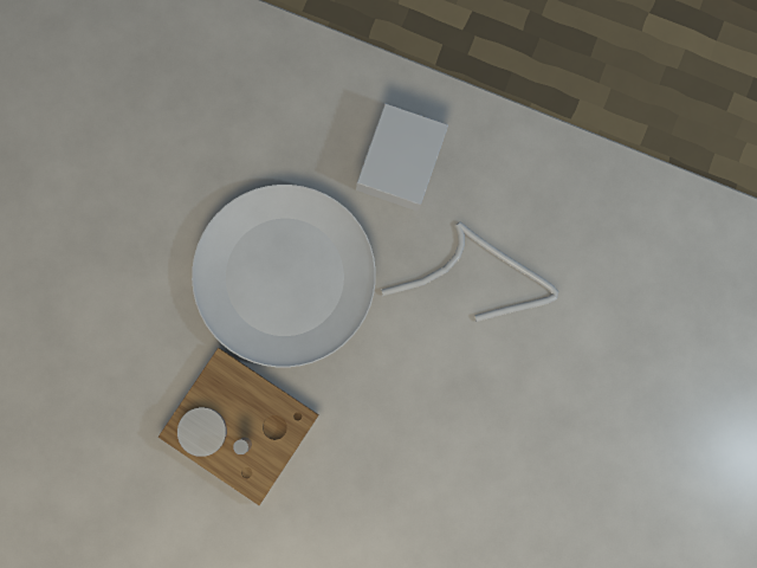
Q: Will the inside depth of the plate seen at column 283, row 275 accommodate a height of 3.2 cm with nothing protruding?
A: no
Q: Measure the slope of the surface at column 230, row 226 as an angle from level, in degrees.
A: 26
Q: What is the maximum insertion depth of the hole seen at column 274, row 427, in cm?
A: 0.9
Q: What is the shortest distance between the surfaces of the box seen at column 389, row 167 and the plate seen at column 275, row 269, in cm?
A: 2.3
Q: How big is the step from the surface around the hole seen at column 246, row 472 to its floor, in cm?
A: 0.4
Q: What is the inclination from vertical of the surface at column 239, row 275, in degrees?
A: 90
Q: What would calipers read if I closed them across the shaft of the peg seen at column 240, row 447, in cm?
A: 1.4
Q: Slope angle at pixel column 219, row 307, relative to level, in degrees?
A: 24
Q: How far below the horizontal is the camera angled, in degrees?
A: 84
